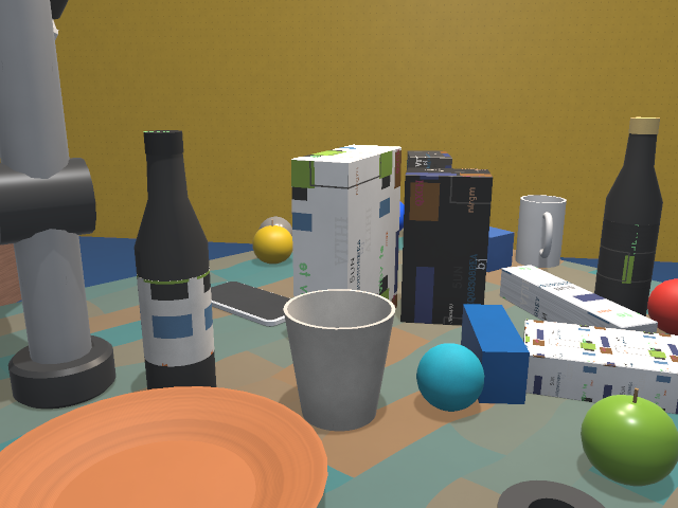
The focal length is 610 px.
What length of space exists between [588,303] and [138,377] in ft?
1.548

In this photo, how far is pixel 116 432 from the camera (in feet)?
1.534

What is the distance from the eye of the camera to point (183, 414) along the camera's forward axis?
0.488 metres

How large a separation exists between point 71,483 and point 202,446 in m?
0.092

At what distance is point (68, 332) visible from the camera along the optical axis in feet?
1.719

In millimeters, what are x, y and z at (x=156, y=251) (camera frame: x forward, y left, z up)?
(483, 145, 2)

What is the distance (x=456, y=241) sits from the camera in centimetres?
67.3

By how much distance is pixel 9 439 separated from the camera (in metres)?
0.476

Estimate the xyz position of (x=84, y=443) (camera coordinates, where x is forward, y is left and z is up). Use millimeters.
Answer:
(451, 189, -141)

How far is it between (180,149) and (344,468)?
0.275 m

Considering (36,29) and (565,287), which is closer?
(36,29)

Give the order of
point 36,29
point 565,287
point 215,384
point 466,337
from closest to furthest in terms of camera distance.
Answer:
point 36,29
point 215,384
point 466,337
point 565,287

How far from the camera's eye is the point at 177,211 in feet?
1.603

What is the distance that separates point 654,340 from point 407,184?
0.286m

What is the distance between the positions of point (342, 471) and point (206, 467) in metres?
0.098

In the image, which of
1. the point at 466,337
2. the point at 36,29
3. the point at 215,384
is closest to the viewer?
the point at 36,29

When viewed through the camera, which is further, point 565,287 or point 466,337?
point 565,287

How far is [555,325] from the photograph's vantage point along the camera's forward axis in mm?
602

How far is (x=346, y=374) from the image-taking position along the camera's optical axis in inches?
18.36

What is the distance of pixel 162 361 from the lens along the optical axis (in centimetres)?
50.9

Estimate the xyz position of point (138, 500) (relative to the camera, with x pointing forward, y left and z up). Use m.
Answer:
(0.402, 0.132, -0.162)

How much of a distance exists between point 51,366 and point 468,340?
1.239 ft

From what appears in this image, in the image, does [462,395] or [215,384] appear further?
[215,384]
